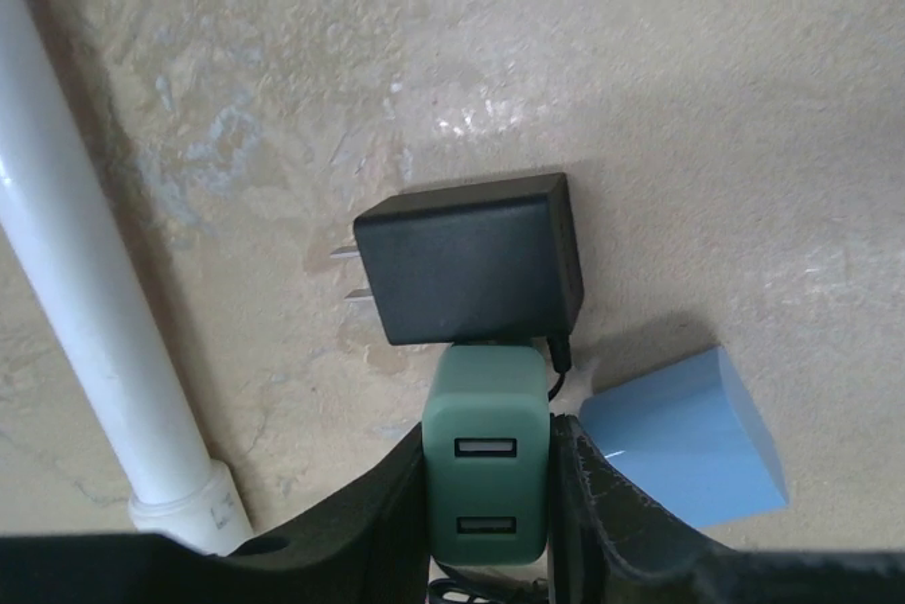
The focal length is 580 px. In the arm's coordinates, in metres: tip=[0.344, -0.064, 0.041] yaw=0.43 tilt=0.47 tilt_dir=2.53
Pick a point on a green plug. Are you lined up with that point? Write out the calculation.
Green plug: pixel (487, 406)
Where the gripper would land: (502, 422)
Offset right in the picture ≈ 0.005 m (measured in the arm's xy plane; from this camera angle, the point appears left of the landing spot)
Offset up in the picture ≈ 0.023 m
Picture right, in the arm's axes = (cos(yaw), sin(yaw)) = (cos(0.43), sin(0.43)) = (0.909, 0.417)
Picture up, in the arm's axes = (-sin(yaw), cos(yaw)) = (-0.417, 0.909)
Move = offset right × picture right + offset up × picture up = 0.005 × (0.909, 0.417) + 0.023 × (-0.417, 0.909) = (-0.005, 0.023) m
Target = tip + move = (0.344, -0.064) + (-0.005, 0.023) = (0.339, -0.041) m
Length of the move = √((-0.005)² + 0.023²) = 0.024 m
Lined up (within 0.02 m)? 0.024 ≥ 0.02, so no
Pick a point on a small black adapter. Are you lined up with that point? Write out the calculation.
Small black adapter: pixel (467, 248)
Where the gripper would land: (502, 422)
Offset right in the picture ≈ -0.007 m
Offset up in the picture ≈ 0.046 m
Picture right, in the arm's axes = (cos(yaw), sin(yaw)) = (cos(0.43), sin(0.43)) = (0.909, 0.417)
Picture up, in the arm's axes = (-sin(yaw), cos(yaw)) = (-0.417, 0.909)
Move = offset right × picture right + offset up × picture up = -0.007 × (0.909, 0.417) + 0.046 × (-0.417, 0.909) = (-0.026, 0.039) m
Target = tip + move = (0.344, -0.064) + (-0.026, 0.039) = (0.318, -0.025) m
Length of the move = √((-0.026)² + 0.039²) = 0.047 m
Lined up (within 0.02 m)? 0.047 ≥ 0.02, so no
